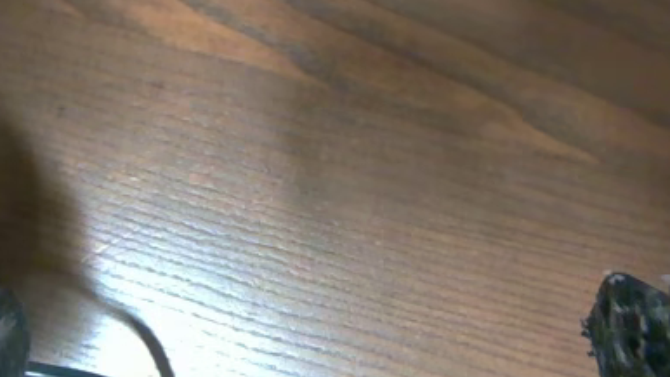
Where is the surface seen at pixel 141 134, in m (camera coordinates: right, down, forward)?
(-0.073, -0.020, 0.206)

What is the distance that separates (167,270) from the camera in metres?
0.21

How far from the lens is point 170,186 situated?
0.21 metres

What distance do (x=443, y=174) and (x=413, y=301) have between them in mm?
47

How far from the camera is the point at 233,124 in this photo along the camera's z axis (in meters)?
0.21

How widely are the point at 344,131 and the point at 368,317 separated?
0.07 meters

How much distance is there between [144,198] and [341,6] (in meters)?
0.10

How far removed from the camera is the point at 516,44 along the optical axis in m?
0.21

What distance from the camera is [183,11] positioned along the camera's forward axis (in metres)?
0.20

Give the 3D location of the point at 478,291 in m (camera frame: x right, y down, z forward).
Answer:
(0.051, 0.037, 0.212)

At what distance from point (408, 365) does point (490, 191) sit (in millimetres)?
70

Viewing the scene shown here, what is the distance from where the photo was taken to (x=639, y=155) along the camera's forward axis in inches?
8.40

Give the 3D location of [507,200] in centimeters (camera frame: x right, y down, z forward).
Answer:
(6.3, 0.4, 21.2)

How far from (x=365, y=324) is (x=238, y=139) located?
0.08m

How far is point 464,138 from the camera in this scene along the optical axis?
0.21m

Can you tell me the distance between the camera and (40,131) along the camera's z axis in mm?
204

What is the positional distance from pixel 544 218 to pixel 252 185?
107 millimetres

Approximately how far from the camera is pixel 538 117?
212 millimetres
